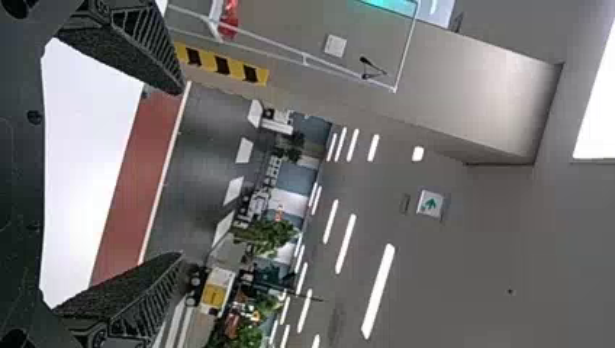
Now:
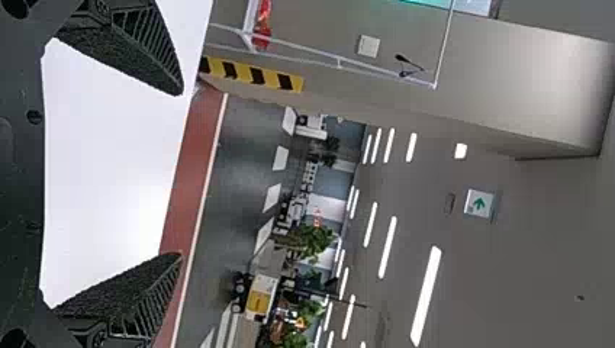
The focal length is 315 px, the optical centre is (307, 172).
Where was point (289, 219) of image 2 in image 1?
[250, 213]
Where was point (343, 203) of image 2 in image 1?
[305, 199]
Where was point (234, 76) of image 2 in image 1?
[198, 63]
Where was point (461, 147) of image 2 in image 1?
[418, 150]
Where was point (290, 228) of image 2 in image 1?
[251, 222]
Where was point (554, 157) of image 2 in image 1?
[498, 164]
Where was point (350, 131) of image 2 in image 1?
[316, 127]
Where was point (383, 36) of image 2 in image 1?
[350, 38]
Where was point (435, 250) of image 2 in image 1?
[389, 247]
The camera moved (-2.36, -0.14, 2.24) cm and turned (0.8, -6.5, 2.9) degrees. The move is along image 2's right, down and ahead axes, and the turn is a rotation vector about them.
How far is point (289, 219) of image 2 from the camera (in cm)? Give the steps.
Same point in image 1: (250, 213)
Lens distortion: small
Without the rotation = (250, 213) rotated by (-0.8, 6.5, -2.9) degrees = (288, 219)
Disparity in x = 288 − 289 = -1 px, too small to triangulate
Estimated depth ≈ 965.1 cm
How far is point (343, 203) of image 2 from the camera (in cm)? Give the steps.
Same point in image 1: (305, 199)
Lens distortion: small
Without the rotation = (305, 199) rotated by (-0.8, 6.5, -2.9) degrees = (342, 203)
Disparity in x = 342 − 343 = -1 px, too small to triangulate
Estimated depth ≈ 1186.4 cm
